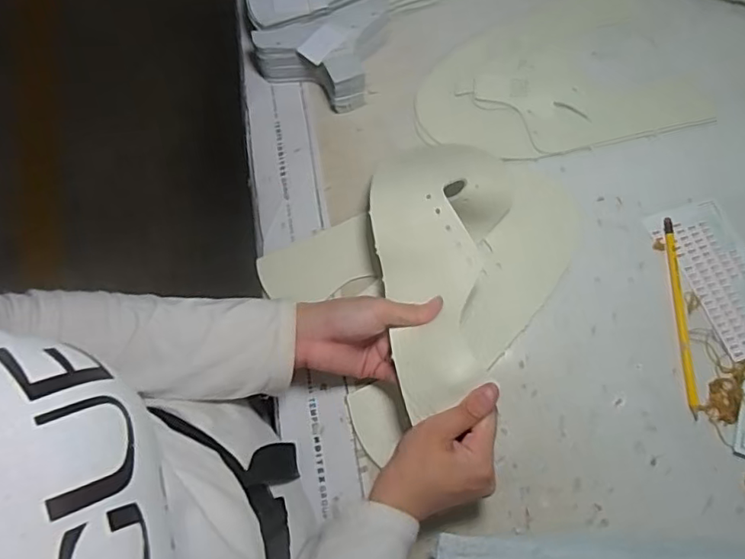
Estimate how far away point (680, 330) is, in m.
0.496
